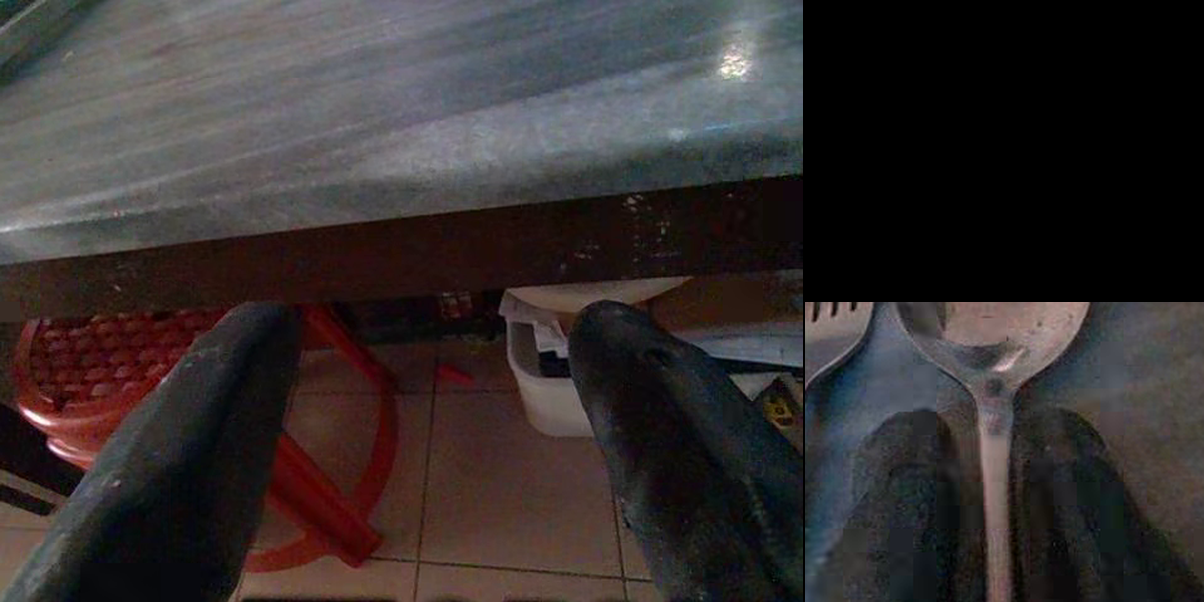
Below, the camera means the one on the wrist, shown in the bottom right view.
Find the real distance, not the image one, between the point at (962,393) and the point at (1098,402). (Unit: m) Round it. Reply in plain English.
Going straight from the point at (962,393) to the point at (1098,402) covers 0.03 m.

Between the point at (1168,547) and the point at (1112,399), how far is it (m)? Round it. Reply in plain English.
The distance of the point at (1112,399) from the point at (1168,547) is about 0.03 m.

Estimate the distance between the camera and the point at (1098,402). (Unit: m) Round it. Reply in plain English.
The estimated depth of the point at (1098,402) from the camera is 0.10 m.

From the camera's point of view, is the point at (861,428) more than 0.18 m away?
No

